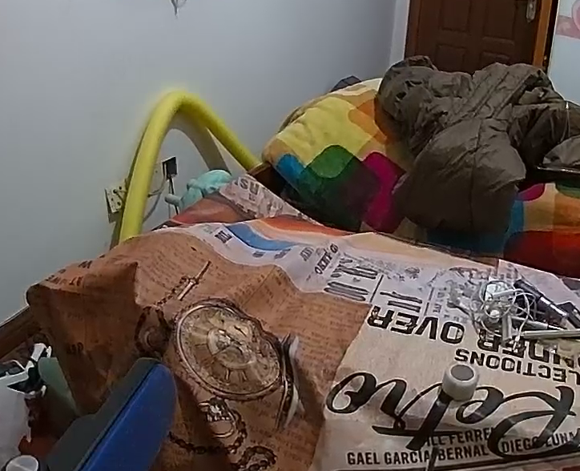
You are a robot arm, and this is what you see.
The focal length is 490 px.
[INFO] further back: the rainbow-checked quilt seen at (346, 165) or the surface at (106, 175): The surface at (106, 175)
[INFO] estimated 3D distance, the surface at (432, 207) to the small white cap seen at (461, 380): 36 cm
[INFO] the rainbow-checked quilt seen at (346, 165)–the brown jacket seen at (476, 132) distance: 32 cm
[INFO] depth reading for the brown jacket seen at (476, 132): 74 cm
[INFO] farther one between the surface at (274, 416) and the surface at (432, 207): The surface at (432, 207)
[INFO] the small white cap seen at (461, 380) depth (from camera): 47 cm
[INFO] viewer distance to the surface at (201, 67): 161 cm
